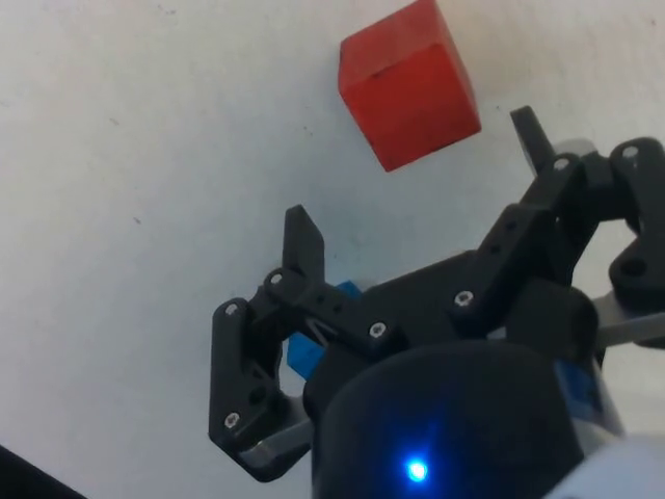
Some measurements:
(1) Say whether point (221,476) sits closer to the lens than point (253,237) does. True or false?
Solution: False
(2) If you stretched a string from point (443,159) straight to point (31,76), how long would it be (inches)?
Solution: 8.8
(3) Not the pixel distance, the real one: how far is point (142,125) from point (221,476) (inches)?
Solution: 14.9
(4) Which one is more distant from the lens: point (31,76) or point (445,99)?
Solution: point (31,76)
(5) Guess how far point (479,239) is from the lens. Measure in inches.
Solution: 15.6
